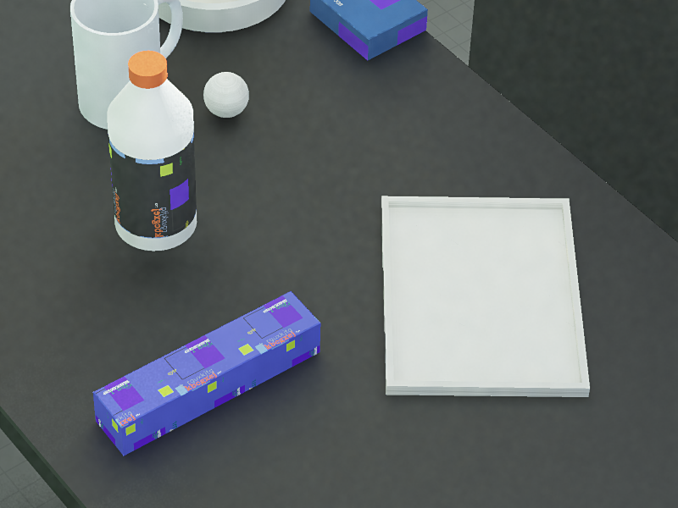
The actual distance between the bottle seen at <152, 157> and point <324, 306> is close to 0.2m.
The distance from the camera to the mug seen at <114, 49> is 1.8m.
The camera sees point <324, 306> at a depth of 1.7m.
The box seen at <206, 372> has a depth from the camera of 1.6m.
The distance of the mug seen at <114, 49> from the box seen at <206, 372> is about 0.3m.
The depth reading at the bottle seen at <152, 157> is 1.7m.
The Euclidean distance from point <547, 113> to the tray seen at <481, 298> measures 0.8m.
